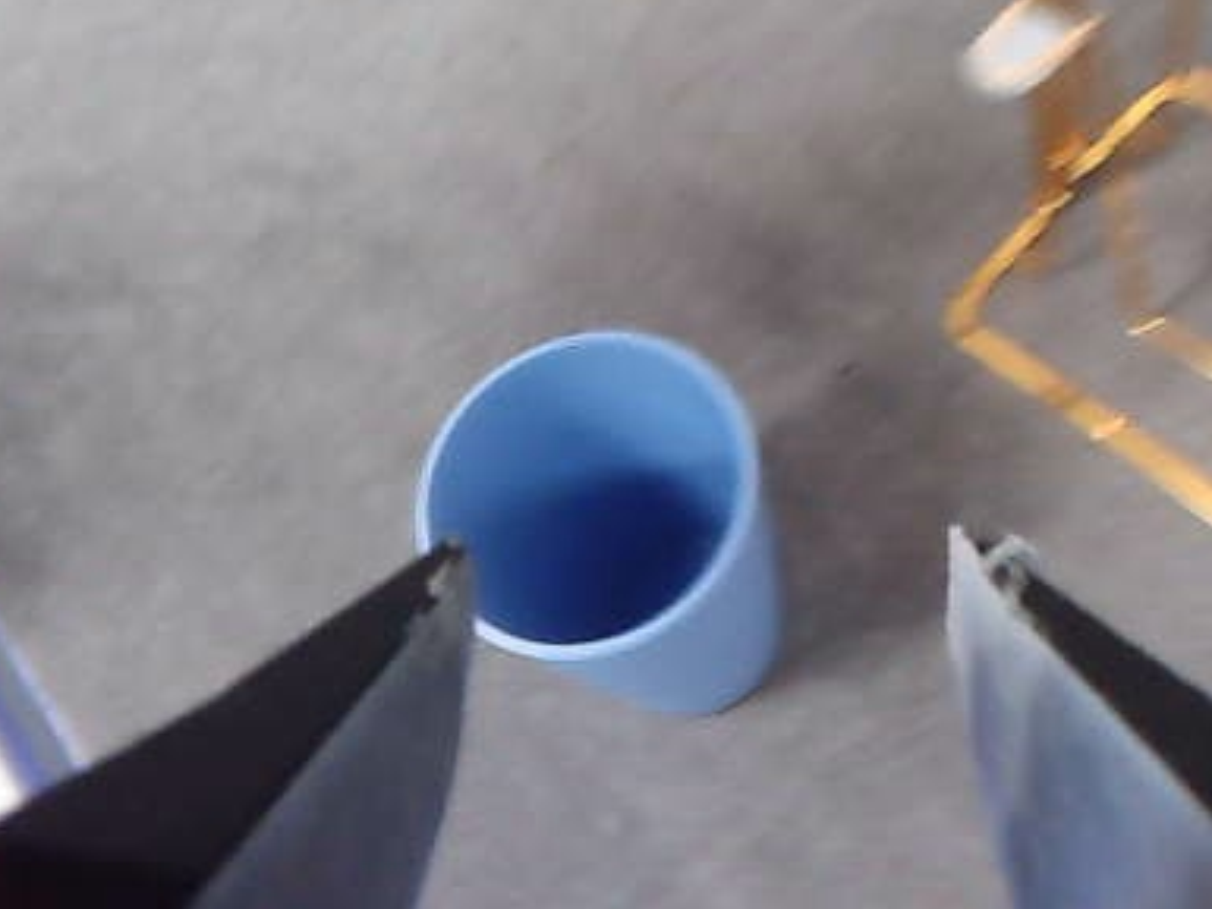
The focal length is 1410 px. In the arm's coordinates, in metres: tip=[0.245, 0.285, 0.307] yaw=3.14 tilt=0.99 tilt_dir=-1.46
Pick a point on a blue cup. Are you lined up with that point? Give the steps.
Blue cup: at (596, 473)
Spot straight below the gripper: below the image
Error right in the image ~ -0.077 m
Error up in the image ~ 0.142 m
Image right, in the arm's axes = (cos(yaw), sin(yaw)) = (cos(3.14), sin(3.14)) = (-1.000, 0.002)
Image up, in the arm's axes = (-sin(yaw), cos(yaw)) = (-0.002, -1.000)
Move = error right * image right + error up * image up = -0.077 * (-1.000, 0.002) + 0.142 * (-0.002, -1.000) = (0.077, -0.142) m
Goal = tip + move = (0.245, 0.285) + (0.077, -0.142) = (0.322, 0.143) m
Length of the move = sqrt(0.077**2 + (-0.142)**2) = 0.162 m
Lined up (within 0.02 m)? 0.162 >= 0.02, so no
